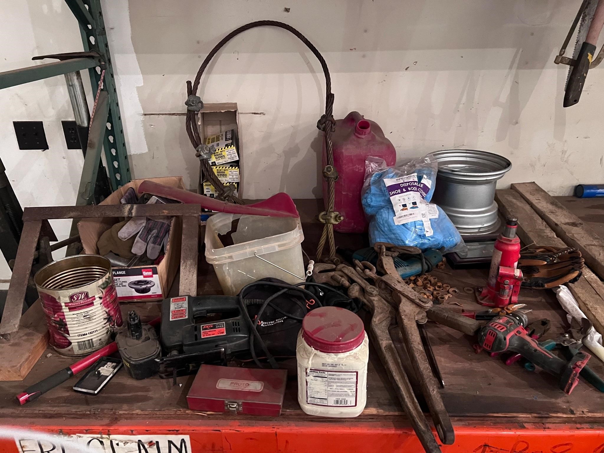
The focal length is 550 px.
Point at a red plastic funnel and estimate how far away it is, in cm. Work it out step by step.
Pixel: (214, 205)
Opposite edges: (138, 189), (299, 214)
Span in pixels = √((299 - 138)² + (214 - 189)²) = 163 px
Physical span ≈ 42.1 cm
Depth = focal length × physical span / span in pixels = 550 × 42.1 / 163 = 142.1 cm
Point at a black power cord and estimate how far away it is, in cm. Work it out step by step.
Pixel: (290, 316)
Opposite edges: (248, 325), (333, 287)
Span in pixels = √((333 - 248)² + (325 - 287)²) = 93 px
Physical span ≈ 20.4 cm
Depth = focal length × physical span / span in pixels = 550 × 20.4 / 93 = 120.6 cm
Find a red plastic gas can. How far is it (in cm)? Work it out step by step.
Pixel: (352, 166)
Opposite edges: (345, 231), (362, 115)
Span in pixels = √((362 - 345)² + (231 - 115)²) = 117 px
Physical span ≈ 33.9 cm
Depth = focal length × physical span / span in pixels = 550 × 33.9 / 117 = 159.4 cm
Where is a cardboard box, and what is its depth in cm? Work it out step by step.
Pixel: (137, 272)
Opposite edges: (118, 188), (154, 299)
Span in pixels = √((154 - 118)² + (299 - 188)²) = 117 px
Physical span ≈ 29.2 cm
Depth = focal length × physical span / span in pixels = 550 × 29.2 / 117 = 137.3 cm
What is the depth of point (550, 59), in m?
1.698
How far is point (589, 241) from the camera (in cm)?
149.7
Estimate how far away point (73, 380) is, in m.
1.118
